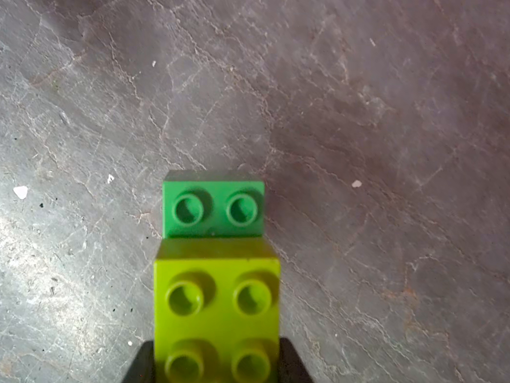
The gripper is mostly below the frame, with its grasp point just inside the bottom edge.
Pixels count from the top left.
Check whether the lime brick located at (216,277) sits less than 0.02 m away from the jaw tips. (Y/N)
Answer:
N
